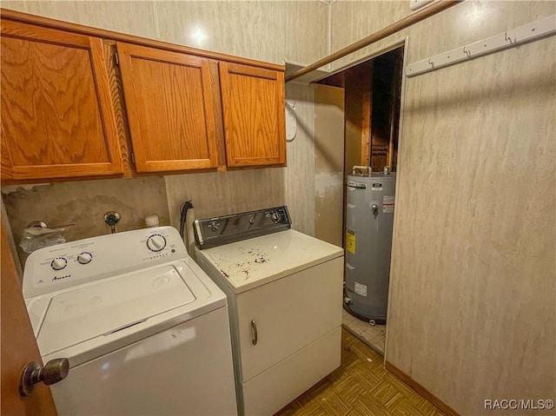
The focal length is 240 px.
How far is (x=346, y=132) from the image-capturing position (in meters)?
2.51

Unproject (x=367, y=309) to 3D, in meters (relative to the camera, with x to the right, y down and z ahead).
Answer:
(0.79, 0.90, 2.17)

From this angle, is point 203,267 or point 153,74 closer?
point 153,74

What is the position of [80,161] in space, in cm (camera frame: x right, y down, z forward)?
(-84, -20, 104)

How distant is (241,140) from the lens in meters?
1.42

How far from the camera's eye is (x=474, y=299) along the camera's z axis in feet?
3.94

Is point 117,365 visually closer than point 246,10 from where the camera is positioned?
Yes

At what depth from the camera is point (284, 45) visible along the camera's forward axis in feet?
5.55

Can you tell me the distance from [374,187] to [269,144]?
3.03ft

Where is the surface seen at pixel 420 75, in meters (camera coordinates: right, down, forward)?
(0.74, -0.69, 1.27)

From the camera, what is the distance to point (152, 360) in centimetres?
87

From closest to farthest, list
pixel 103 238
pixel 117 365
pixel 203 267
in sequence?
pixel 117 365
pixel 103 238
pixel 203 267

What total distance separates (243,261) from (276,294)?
0.83 ft

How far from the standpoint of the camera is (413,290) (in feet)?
4.80

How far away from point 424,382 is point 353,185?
139cm

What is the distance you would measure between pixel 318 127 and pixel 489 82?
4.15ft

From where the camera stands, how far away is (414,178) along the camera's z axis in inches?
53.9

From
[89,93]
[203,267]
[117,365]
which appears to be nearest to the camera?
[117,365]

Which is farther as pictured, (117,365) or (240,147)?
(240,147)

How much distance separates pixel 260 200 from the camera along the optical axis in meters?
1.88

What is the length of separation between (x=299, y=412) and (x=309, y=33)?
2503mm

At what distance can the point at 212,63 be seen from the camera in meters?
1.27

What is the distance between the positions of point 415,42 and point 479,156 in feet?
2.22
